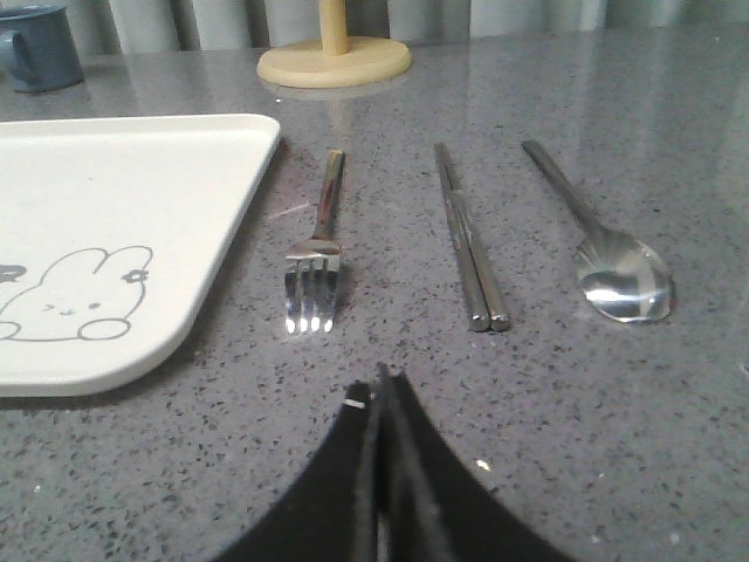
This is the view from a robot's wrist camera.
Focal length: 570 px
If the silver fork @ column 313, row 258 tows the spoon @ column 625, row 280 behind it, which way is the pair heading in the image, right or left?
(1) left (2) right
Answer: (1) left
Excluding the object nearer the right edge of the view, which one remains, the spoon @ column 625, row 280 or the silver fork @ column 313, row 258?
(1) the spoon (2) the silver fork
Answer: (2) the silver fork
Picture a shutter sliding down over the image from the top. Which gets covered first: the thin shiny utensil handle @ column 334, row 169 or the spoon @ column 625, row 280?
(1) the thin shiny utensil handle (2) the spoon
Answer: (1) the thin shiny utensil handle
